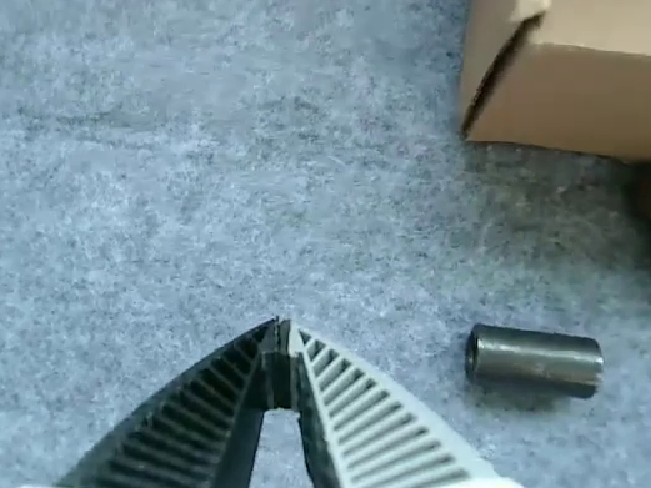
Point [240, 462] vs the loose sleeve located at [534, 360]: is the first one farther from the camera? no
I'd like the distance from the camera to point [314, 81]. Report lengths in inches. 7.5 inches or so.
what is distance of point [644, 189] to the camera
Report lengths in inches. I'd estimate 6.7 inches.
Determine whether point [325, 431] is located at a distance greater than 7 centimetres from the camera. yes
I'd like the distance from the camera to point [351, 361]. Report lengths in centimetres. Maybe 11.1 centimetres.
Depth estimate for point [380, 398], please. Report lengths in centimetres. I'd say 10.0 centimetres.
